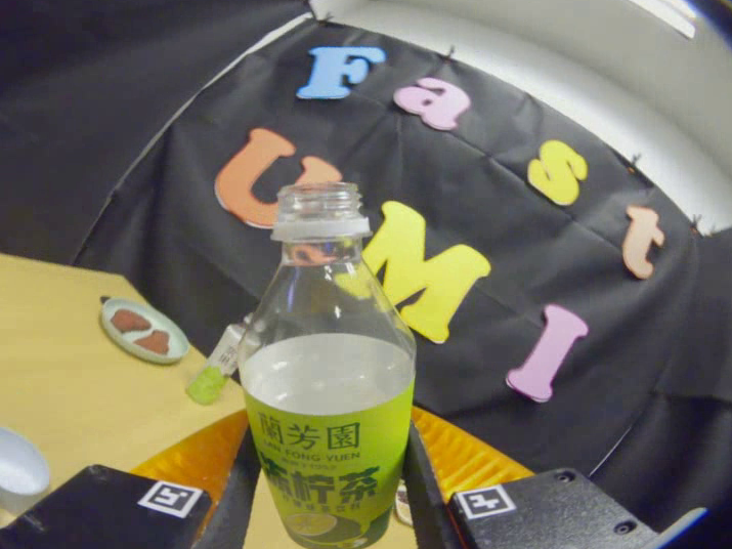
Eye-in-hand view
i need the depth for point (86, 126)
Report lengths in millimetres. Around 558 mm.
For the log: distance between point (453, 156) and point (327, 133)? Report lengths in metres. Estimated: 0.353 m.
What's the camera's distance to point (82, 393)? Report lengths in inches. Close to 11.4 in.
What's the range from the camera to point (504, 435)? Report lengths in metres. Close to 0.676 m.
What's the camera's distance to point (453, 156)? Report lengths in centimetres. Depth: 81.9 cm.
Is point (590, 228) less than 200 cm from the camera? yes
